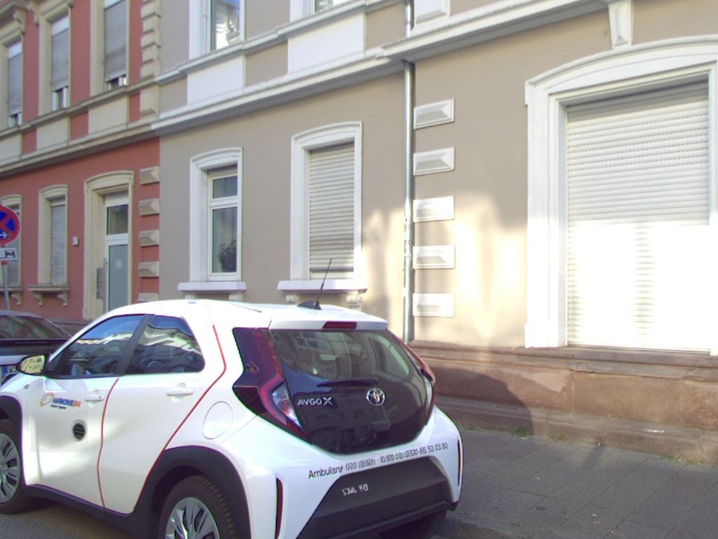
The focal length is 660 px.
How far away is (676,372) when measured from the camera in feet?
18.3

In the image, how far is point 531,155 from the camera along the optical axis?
6600mm

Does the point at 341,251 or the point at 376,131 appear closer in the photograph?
the point at 376,131

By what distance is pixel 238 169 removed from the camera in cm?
1008

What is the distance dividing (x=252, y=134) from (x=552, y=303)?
5392mm

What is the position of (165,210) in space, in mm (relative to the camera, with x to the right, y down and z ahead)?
(-3285, -970, 11312)

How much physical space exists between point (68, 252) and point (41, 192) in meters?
1.76

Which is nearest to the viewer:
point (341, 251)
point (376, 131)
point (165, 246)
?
point (376, 131)

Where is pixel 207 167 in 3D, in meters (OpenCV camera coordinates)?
(-2.41, -1.58, 10.62)

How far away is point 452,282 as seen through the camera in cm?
723

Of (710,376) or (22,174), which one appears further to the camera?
(22,174)

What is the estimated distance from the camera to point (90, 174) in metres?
13.0

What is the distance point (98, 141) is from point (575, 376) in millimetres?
9810

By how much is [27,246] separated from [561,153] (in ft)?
41.2

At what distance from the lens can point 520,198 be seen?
264 inches

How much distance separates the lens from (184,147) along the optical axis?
11.0 metres

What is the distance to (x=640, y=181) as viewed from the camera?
6.18 m

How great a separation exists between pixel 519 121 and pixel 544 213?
99cm

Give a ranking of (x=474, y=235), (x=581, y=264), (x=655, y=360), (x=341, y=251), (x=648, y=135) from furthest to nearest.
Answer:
(x=341, y=251) → (x=474, y=235) → (x=581, y=264) → (x=648, y=135) → (x=655, y=360)

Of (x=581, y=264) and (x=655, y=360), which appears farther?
(x=581, y=264)

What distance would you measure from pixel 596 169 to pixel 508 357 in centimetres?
205

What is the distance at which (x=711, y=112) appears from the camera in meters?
5.83

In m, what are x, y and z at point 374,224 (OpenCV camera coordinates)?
(0.20, -0.55, 8.27)
